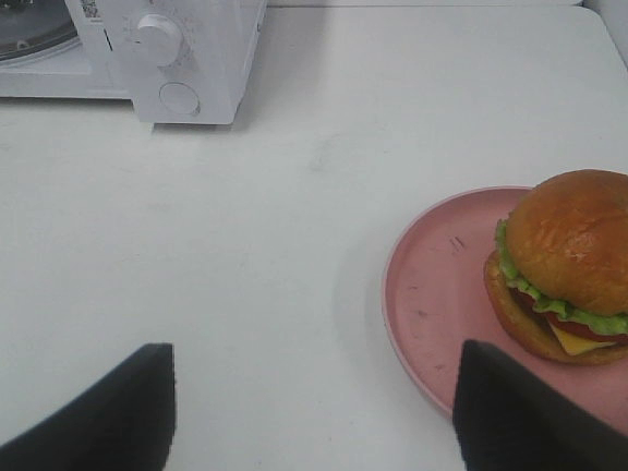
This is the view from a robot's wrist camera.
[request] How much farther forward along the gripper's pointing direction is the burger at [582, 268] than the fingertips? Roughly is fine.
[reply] 16 cm
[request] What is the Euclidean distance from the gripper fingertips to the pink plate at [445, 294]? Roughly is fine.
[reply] 28 cm
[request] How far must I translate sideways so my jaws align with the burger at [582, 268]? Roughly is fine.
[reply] Right: 14 cm
